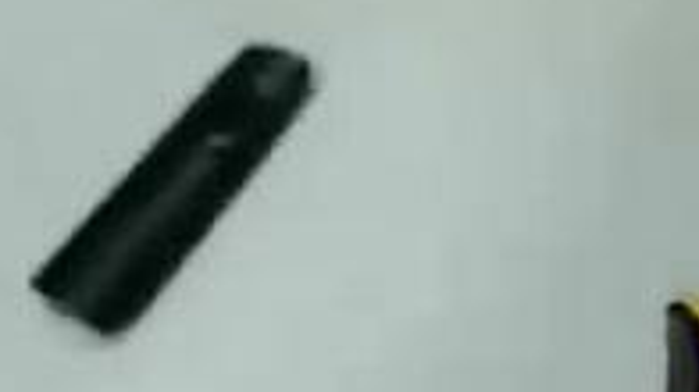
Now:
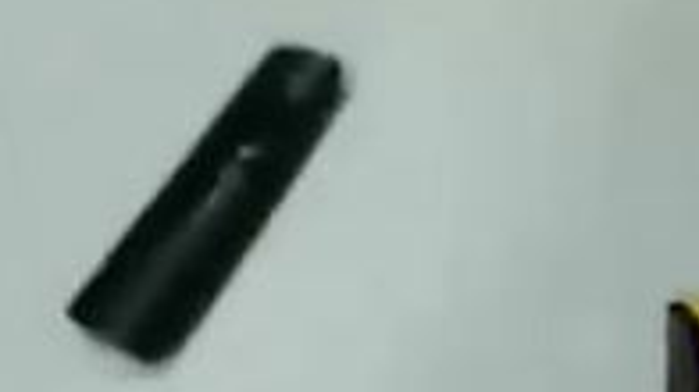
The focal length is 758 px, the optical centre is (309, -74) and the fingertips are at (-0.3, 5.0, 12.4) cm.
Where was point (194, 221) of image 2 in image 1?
[160, 202]
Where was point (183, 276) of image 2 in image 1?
[147, 252]
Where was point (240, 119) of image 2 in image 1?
[210, 111]
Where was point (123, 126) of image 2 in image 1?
[101, 114]
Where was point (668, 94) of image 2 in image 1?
[647, 103]
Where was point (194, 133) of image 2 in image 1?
[165, 123]
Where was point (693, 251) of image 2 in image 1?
[675, 255]
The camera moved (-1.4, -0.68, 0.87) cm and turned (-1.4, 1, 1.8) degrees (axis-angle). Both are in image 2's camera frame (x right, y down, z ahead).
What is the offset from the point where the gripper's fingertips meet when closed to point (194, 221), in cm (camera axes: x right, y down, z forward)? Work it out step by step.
In image 1: (160, 202)
Lens distortion: significant, but it mostly cancels in the depth
Without the rotation = (160, 202) rotated by (1.4, -1, -1.8) degrees = (156, 187)
Shift in x = 156 - 194 = -38 px
Pixels from centre = 156 - 309 = -153 px
Depth = (focal length · move right - pixels from centre · move ahead) / shift = (758 · (-1.4) - (-153) · 0.87) / (-38) = (-1061.2 - (-133.11)) / (-38) = -928.09 / (-38) = 24.4 cm
Right of the camera ≈ -4.0 cm
Down from the camera ≈ 10.1 cm
Offset = (right, down, depth) - fingertips = (-4.0, 10.1, 24.4) - (-0.3, 5.0, 12.4) = (-3.7, 5.1, 12.0) cm
Would closing now pinch that exact spot? no
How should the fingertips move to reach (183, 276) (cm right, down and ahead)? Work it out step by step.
In image 1: (147, 252)
Lens distortion: too large to triangulate
Estimated depth ≈ 23.5 cm
Right of the camera ≈ -4.3 cm
Down from the camera ≈ 11.9 cm
Offset = (right, down, depth) - fingertips = (-4.3, 11.9, 23.5) - (-0.3, 5.0, 12.4) = (-4.0, 6.9, 11.1) cm
Would closing now pinch that exact spot? no
